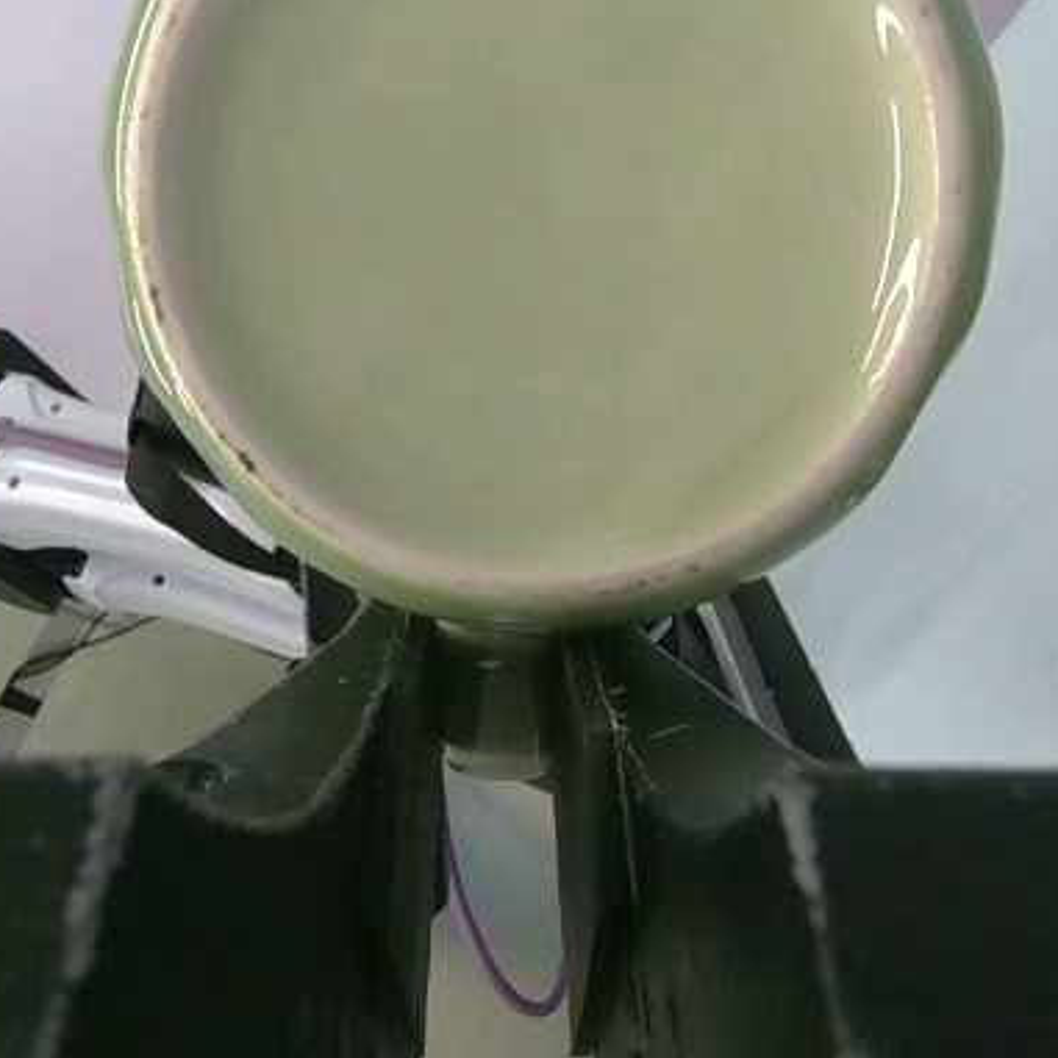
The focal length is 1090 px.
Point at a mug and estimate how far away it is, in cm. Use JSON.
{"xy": [553, 134], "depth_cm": 9.4}
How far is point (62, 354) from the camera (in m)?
0.748
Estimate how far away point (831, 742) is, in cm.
51.0
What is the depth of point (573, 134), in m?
0.094
